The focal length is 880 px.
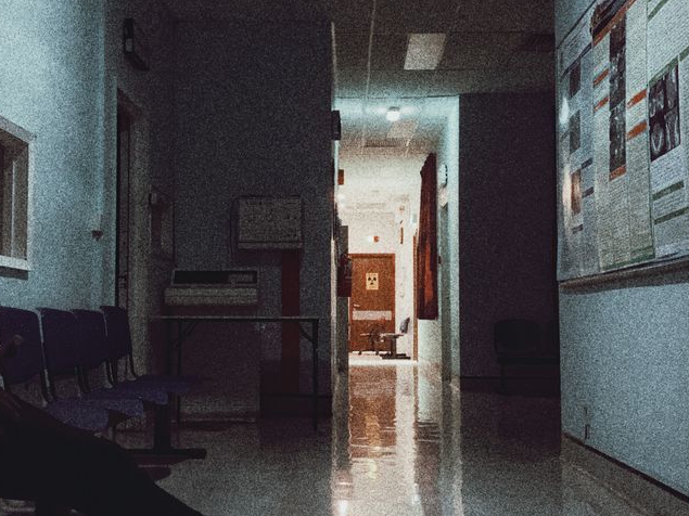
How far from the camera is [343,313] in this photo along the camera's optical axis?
37.8 ft

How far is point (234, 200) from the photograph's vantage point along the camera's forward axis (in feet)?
23.3

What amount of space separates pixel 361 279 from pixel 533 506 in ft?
55.3

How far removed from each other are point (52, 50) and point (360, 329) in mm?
16136

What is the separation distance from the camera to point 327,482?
3.86m

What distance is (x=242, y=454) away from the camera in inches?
186

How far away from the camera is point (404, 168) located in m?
14.2

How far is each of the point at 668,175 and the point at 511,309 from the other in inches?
266

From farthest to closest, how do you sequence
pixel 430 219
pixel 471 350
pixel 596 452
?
pixel 430 219
pixel 471 350
pixel 596 452

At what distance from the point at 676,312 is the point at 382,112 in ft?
25.0

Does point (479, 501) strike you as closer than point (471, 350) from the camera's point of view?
Yes

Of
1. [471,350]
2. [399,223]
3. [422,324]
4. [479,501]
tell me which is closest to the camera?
[479,501]

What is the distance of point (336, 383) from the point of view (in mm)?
9169

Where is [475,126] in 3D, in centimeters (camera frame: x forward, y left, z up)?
(989, -145, 146)

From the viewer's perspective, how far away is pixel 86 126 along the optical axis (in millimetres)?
4842

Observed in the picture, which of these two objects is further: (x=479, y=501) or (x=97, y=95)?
(x=97, y=95)

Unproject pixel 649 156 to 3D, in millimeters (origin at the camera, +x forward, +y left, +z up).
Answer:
(3377, -1141, 380)

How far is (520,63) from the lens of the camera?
861cm

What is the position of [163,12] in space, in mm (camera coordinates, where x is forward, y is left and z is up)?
(6859, 1425, 1924)

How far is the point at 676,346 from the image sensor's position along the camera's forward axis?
315 centimetres

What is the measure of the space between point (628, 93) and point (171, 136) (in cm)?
428

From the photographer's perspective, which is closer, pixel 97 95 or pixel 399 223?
pixel 97 95

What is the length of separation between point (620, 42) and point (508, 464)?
2.11 metres
